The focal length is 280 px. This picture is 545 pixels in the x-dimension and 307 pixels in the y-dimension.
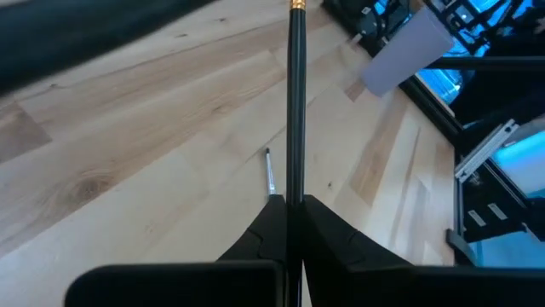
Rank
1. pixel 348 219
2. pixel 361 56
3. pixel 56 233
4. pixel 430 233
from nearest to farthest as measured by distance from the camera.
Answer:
pixel 56 233
pixel 348 219
pixel 430 233
pixel 361 56

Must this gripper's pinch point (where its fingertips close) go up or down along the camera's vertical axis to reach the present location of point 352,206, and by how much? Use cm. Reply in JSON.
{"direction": "down", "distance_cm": 3.5}

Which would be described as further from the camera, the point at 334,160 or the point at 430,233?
the point at 430,233

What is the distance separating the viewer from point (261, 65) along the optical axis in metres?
0.33

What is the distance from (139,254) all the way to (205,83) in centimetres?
16.4

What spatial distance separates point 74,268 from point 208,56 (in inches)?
8.62

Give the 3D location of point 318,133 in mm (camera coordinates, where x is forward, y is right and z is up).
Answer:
(327, 52, 27)

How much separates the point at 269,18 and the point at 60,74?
0.976 feet

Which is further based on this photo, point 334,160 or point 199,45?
point 334,160

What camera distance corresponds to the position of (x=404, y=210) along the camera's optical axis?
1.145ft

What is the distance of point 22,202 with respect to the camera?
0.14 m

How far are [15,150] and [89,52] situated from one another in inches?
3.76

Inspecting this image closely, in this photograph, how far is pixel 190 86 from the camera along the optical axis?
0.25 m

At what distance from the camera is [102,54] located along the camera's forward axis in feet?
0.71

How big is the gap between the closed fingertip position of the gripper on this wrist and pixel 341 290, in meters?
0.05

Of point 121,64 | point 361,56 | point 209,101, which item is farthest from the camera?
point 361,56

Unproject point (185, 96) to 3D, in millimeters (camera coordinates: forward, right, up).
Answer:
(242, -78, 52)

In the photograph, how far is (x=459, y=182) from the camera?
49.7cm

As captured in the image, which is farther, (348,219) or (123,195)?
(348,219)

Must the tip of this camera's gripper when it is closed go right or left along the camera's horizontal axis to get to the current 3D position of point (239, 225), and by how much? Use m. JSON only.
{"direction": "left", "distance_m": 0.036}

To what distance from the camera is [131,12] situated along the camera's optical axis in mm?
256

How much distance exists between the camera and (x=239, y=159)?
0.791 feet

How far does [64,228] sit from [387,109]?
472 mm

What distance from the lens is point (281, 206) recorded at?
9.4 centimetres

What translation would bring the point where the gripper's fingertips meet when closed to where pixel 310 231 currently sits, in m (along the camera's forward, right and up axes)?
(-0.027, 0.001, -0.004)

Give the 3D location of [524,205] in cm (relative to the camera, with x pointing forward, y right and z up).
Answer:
(58.1, 53.4, -10.6)

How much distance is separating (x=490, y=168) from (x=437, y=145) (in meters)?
0.16
